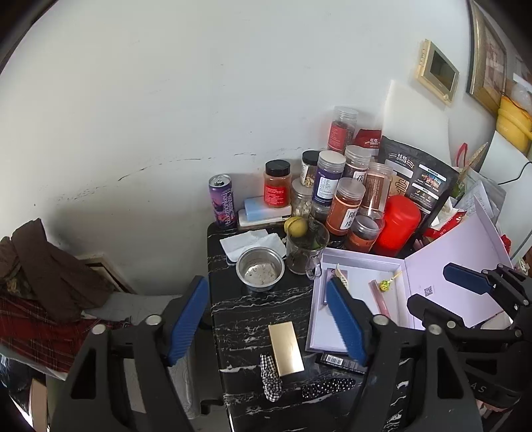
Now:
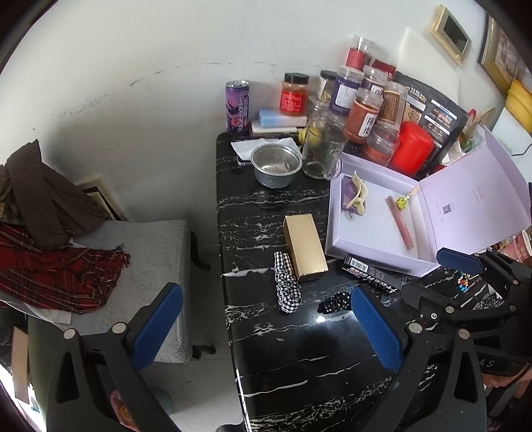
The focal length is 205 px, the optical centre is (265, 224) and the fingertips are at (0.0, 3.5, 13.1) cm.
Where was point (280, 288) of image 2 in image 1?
[265, 384]
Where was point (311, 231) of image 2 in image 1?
[290, 337]
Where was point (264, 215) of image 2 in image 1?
[252, 319]
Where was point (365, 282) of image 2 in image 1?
[342, 370]
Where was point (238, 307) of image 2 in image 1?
[233, 395]
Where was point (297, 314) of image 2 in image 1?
[280, 400]
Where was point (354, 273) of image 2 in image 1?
[331, 364]
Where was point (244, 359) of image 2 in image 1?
[240, 430]
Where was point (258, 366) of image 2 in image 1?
out of view
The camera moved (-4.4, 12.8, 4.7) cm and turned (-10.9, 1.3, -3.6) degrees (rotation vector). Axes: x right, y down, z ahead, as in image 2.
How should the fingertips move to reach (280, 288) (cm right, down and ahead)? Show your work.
Same point in image 1: (265, 384)
Lens distortion: too large to triangulate
Depth ≈ 27.6 cm
Right of the camera ≈ 2.1 cm
Down from the camera ≈ 8.9 cm
Offset = (right, down, depth) - fingertips = (2.1, 8.9, 27.6) - (0.0, 3.5, 13.1) = (2.1, 5.4, 14.5) cm
Between the fingers? no
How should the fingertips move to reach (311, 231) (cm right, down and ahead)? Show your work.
Same point in image 1: (290, 337)
Lens distortion: too large to triangulate
Depth ≈ 30.8 cm
Right of the camera = (x - centre x) · depth / focal length = (311 - 265) · 30.8 / 205 = 6.9 cm
Down from the camera = (y - centre y) · depth / focal length = (231 - 224) · 30.8 / 205 = 1.1 cm
Offset = (right, down, depth) - fingertips = (6.9, 1.1, 30.8) - (0.0, 3.5, 13.1) = (6.9, -2.4, 17.7) cm
Between the fingers? no
